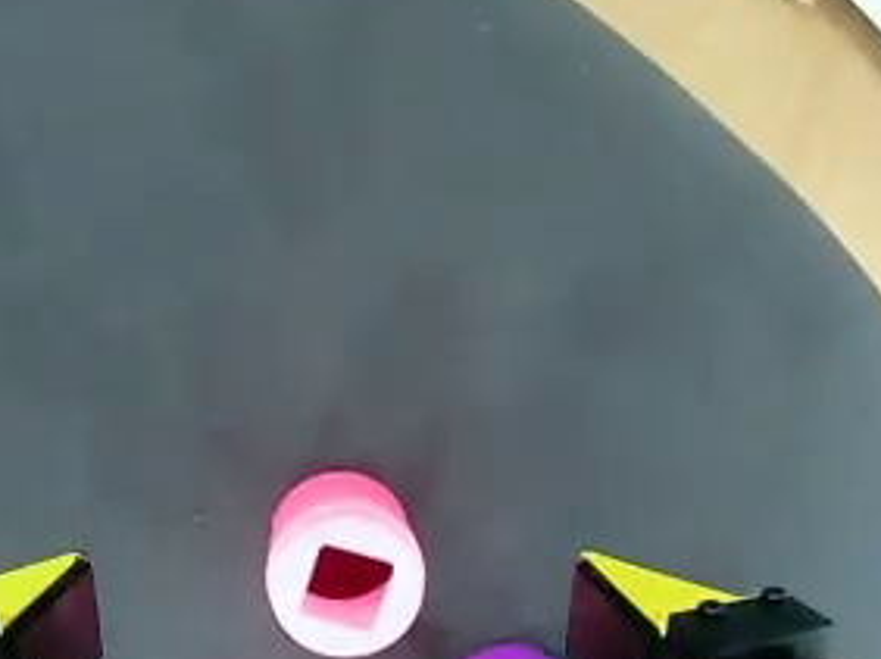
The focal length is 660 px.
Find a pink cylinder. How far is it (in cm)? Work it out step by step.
Position in the image: (348, 576)
Edge pixels: (267, 563), (423, 563)
Apparent size = 423 − 267 = 156 px
Real size ≈ 3.3 cm
Depth = focal length × real size / apparent size = 660 × 3.3 / 156 = 14.0 cm
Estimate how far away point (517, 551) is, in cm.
18.8
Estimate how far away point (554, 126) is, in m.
0.201
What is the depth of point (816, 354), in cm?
19.9
